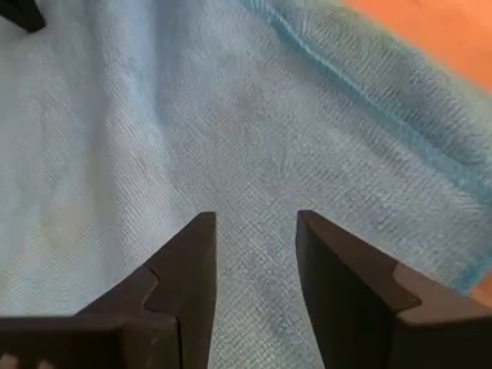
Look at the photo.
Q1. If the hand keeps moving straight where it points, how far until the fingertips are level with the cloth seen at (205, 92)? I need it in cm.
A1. 8.8 cm

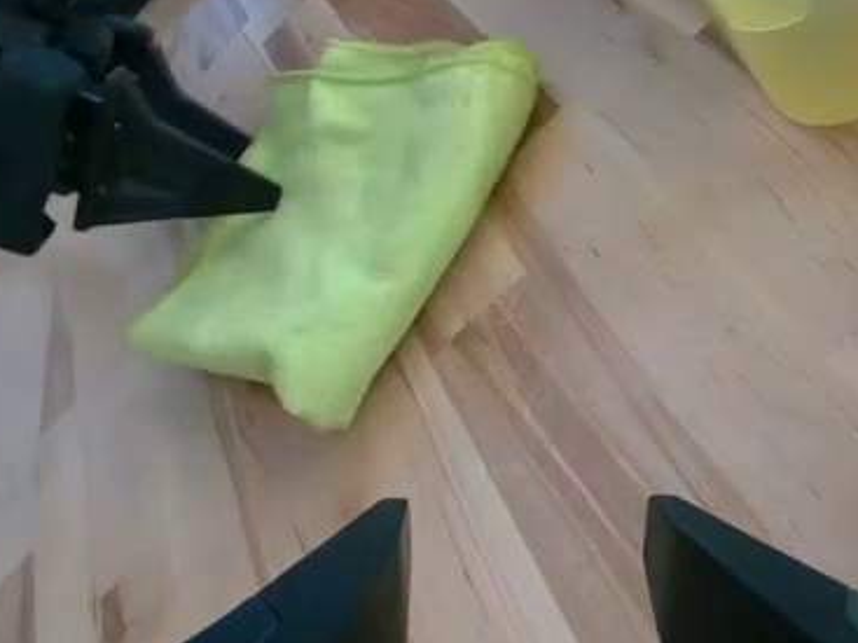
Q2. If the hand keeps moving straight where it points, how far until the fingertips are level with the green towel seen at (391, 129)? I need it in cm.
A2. 21.5 cm

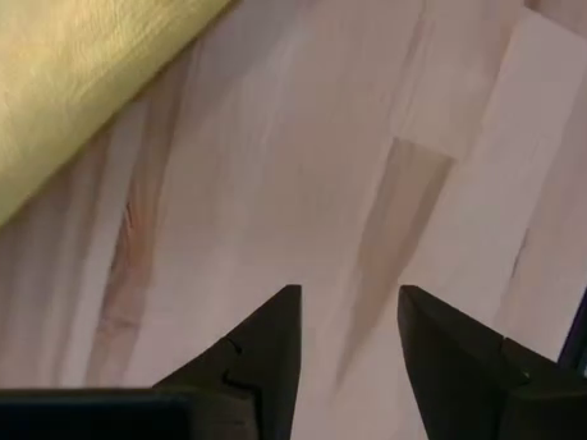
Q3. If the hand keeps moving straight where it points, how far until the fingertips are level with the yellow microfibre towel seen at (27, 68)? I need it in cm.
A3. 4.0 cm

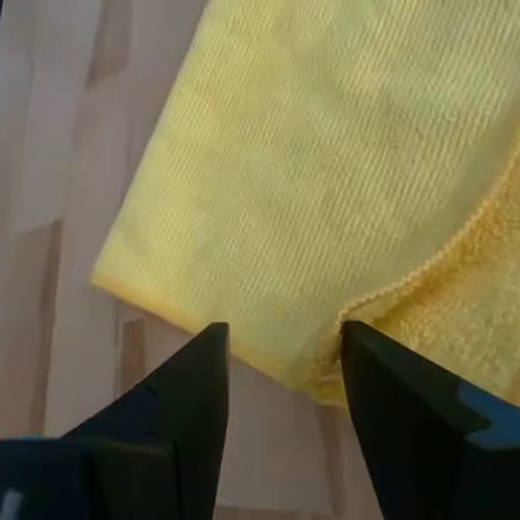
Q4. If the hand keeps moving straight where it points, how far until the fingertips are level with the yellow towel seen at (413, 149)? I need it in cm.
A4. 4.0 cm

